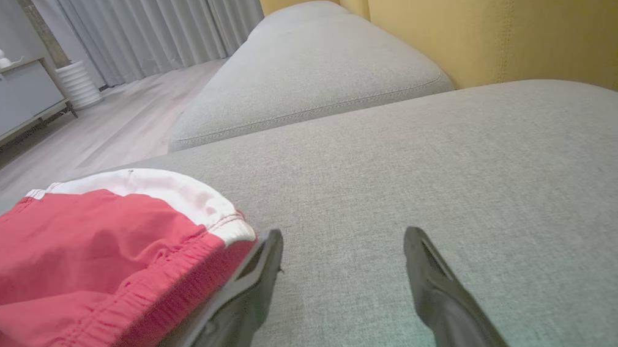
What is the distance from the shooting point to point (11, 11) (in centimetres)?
273.1

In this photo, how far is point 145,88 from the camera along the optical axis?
122.98 inches

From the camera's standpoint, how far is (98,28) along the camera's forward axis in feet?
11.312

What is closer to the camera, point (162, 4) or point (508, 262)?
point (508, 262)

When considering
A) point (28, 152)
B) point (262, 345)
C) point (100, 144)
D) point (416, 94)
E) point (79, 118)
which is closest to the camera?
point (262, 345)

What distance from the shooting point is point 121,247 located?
15.5cm

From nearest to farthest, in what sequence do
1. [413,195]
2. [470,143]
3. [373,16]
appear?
[413,195]
[470,143]
[373,16]

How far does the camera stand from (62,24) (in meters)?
3.307

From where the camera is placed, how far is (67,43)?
329.5cm

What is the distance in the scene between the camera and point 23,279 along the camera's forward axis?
15.3cm

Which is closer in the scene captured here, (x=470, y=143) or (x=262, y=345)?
(x=262, y=345)

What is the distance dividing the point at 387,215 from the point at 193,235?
11.3cm

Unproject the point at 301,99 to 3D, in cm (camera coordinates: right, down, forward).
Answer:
(-1.1, -12.7, 55.4)

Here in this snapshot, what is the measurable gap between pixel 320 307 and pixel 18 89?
2.992 meters

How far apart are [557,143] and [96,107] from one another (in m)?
3.410

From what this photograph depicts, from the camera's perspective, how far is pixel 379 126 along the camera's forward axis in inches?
12.18

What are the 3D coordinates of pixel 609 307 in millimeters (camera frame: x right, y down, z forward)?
(131, 57, 109)

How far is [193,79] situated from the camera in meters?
2.907

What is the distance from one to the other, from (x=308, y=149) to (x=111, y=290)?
19.2cm

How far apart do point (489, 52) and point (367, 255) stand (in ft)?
1.519

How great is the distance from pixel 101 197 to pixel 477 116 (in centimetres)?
32.0

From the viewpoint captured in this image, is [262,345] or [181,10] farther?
[181,10]

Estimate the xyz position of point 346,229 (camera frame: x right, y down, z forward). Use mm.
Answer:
(23, 35, 185)
